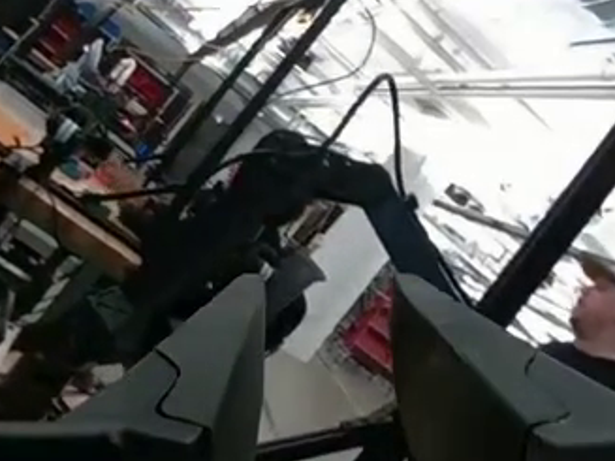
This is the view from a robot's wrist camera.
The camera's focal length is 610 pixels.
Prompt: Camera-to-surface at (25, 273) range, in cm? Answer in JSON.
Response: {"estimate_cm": 254.6}

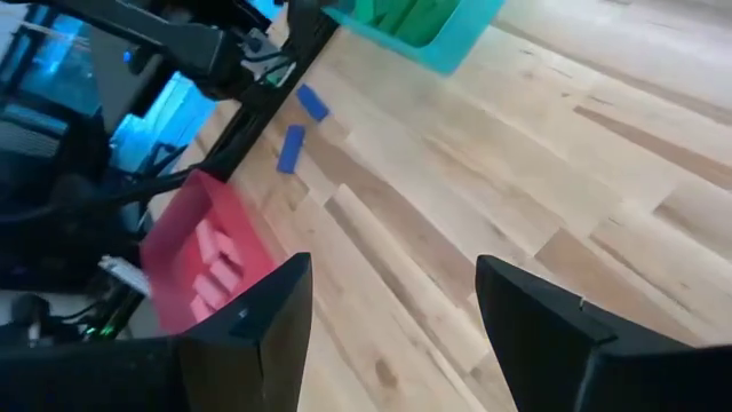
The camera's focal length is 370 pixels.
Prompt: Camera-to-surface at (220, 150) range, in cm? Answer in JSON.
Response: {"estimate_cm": 68.3}

